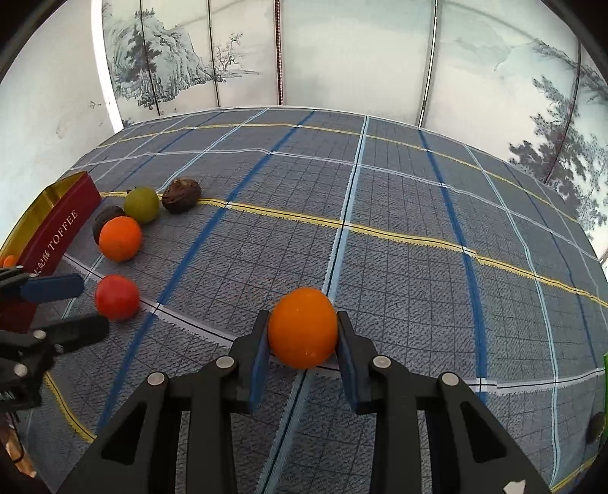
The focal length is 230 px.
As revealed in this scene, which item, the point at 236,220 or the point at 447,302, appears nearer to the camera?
the point at 447,302

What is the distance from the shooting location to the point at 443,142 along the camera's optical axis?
32.8cm

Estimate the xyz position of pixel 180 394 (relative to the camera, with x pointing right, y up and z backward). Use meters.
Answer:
(-0.041, -0.046, -0.062)

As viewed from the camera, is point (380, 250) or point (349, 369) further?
point (380, 250)

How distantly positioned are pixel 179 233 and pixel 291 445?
17.2 centimetres

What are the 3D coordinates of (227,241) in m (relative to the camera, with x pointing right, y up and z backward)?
(-0.056, 0.013, -0.170)

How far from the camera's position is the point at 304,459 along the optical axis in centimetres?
8.1

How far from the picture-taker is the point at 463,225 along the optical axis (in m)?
0.182

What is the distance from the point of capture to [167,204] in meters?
0.183

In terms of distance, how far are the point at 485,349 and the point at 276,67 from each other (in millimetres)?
907

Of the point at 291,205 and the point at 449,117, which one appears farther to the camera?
the point at 449,117

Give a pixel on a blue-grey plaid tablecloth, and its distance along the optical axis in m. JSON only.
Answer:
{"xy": [399, 236], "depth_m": 0.172}

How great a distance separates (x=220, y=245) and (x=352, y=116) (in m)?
0.371

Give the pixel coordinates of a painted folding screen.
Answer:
[342, 49]

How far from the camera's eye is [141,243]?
160 millimetres

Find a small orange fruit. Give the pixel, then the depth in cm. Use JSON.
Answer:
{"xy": [303, 328], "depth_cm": 9.7}

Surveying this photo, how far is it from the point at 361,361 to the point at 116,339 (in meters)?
0.152

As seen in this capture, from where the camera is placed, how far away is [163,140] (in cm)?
34.4

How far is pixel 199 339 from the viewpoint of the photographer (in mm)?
120

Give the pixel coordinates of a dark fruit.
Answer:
(595, 428)

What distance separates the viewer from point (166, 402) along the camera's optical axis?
0.055 metres
